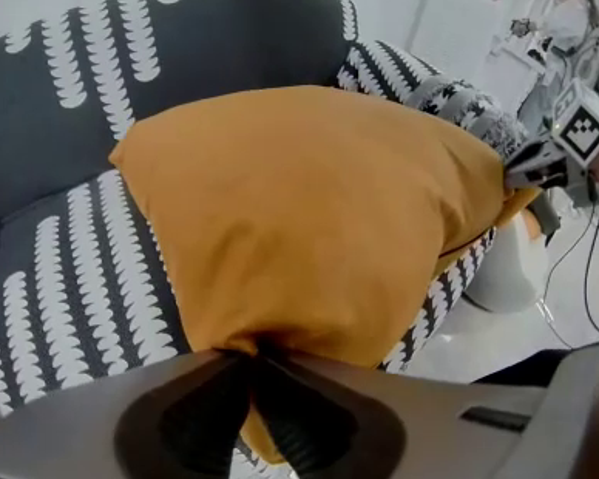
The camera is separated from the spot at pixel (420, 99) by 483 millimeters.
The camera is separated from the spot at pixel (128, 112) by 295 millimeters.
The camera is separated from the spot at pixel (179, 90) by 336 millimeters.
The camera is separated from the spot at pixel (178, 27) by 270 millimeters.
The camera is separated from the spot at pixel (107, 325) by 206 millimeters.
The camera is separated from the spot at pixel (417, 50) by 747 millimeters.
